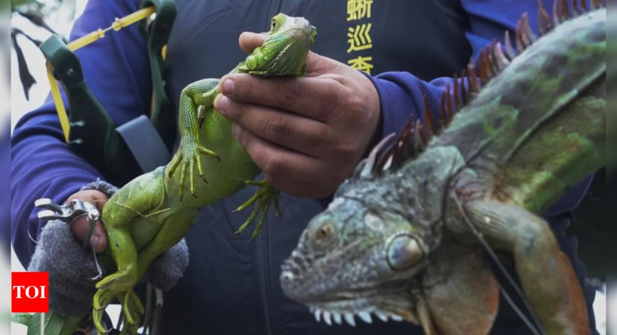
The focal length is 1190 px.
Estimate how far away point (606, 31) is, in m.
0.616
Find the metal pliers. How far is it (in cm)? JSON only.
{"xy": [70, 214], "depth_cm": 87.0}
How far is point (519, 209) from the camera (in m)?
0.622
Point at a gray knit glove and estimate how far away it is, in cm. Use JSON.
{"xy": [84, 265], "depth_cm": 89.8}
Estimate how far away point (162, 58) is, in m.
1.061
